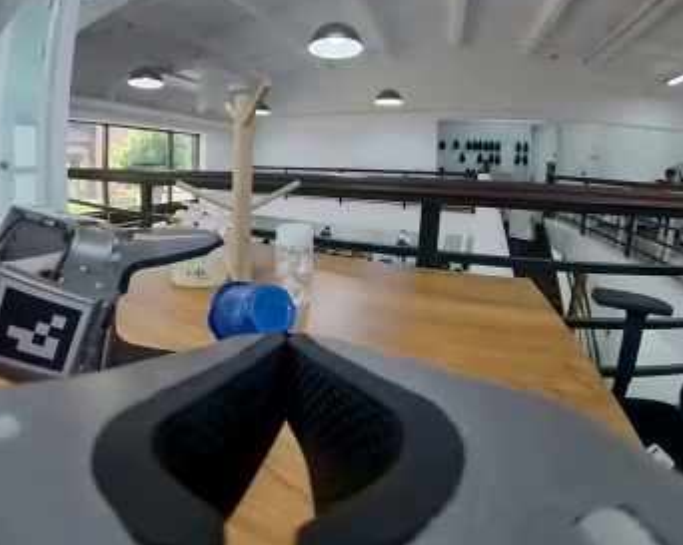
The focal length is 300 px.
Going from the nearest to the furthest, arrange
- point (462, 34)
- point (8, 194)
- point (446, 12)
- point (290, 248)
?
point (290, 248), point (8, 194), point (446, 12), point (462, 34)

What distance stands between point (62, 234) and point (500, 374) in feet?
1.676

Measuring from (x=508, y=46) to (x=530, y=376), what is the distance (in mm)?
6769

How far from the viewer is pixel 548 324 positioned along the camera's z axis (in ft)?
1.734

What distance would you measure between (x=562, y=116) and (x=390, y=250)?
6.548 m

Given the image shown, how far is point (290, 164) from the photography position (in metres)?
6.688

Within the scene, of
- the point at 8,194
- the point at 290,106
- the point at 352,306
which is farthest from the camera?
the point at 290,106

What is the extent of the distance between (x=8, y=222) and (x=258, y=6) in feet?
15.488

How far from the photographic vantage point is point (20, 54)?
86.9cm

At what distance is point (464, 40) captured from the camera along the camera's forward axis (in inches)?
178.12

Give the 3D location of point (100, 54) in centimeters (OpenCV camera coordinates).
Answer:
(-366.4, -314.8, 287.5)

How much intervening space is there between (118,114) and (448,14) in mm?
5815

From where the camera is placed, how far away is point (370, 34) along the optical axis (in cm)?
418.0

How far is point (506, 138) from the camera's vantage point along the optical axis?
240.61 inches

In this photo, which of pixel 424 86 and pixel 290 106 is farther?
pixel 290 106

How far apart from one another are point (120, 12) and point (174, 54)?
1.561m

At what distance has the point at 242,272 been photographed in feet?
1.062

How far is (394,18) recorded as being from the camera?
3.780m

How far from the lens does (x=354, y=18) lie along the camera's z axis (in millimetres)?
3654

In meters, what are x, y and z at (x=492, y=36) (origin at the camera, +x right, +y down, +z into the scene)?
(3.005, -4.052, 4.275)

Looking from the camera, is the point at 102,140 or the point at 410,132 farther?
the point at 410,132

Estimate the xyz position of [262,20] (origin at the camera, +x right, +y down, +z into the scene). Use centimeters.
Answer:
(-112.2, -383.8, 347.7)

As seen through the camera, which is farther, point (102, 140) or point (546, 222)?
point (546, 222)
